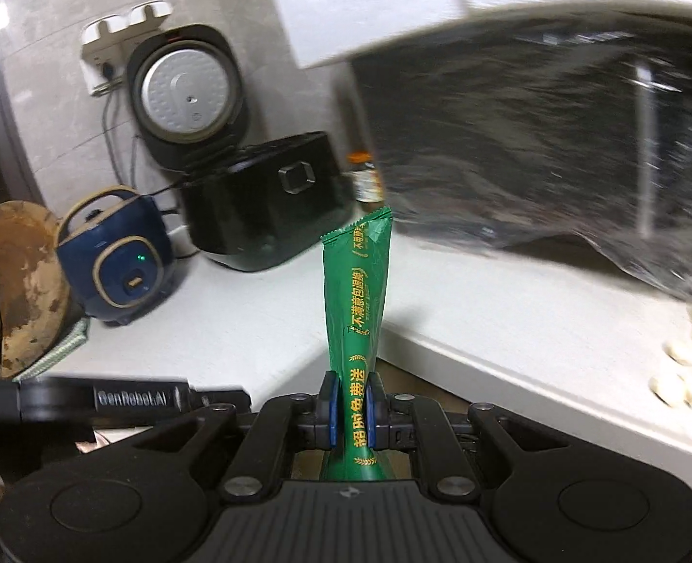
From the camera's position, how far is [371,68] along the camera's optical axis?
37.7cm

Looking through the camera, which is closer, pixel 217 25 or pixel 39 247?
pixel 39 247

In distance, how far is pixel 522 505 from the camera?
0.05m

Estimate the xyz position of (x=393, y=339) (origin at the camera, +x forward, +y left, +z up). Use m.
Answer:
(0.354, -0.047, -0.058)

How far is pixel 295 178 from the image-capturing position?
517mm

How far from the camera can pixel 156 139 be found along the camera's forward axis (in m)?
0.61

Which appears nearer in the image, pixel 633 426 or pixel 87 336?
pixel 633 426

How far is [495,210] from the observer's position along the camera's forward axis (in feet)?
1.21

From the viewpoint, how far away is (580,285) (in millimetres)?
320

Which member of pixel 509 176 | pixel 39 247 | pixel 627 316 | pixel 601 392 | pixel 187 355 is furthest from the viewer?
pixel 39 247

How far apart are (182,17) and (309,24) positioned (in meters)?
0.57

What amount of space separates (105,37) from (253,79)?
387 mm

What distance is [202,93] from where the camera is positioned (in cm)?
64.9

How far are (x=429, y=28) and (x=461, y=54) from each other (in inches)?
1.54

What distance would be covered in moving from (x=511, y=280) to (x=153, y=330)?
50.6 cm

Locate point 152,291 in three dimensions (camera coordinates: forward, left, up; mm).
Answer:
(543, 324, -15)

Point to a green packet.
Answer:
(359, 325)

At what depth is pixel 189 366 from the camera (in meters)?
0.39
